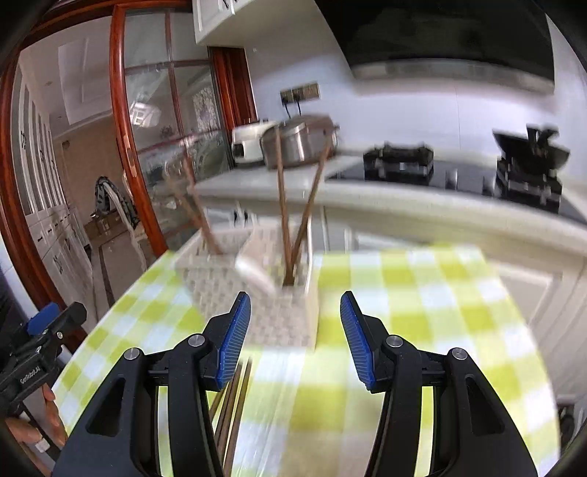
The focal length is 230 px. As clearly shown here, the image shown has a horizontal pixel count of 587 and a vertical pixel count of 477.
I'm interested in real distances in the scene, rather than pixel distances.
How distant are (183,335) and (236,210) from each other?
2.051 ft

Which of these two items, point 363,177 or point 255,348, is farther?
point 363,177

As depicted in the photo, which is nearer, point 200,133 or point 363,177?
point 363,177

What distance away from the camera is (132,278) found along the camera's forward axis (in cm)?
198.4

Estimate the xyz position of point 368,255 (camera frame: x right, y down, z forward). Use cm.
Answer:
(14.5, 2.5, 43.1)

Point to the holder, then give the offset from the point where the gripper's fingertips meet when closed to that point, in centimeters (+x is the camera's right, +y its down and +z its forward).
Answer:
(257, 294), offset (-4.0, 1.5, 9.5)

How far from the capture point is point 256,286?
21.8 centimetres

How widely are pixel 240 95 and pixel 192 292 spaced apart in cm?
142.0

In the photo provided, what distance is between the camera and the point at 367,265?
406 millimetres

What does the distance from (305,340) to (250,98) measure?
144.8 centimetres

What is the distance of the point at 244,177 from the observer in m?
0.908

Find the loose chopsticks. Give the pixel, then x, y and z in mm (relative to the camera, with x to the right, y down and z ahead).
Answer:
(231, 407), at (-73, 189, 202)

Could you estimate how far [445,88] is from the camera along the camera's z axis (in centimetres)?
60.8

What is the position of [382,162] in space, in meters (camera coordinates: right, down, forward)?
(0.271, -0.250, 0.641)

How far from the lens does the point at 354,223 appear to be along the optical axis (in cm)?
56.4

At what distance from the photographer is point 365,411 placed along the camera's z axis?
0.180 m

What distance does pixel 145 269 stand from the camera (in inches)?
77.28

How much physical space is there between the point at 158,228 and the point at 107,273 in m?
2.133

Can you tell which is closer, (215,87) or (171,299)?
(171,299)
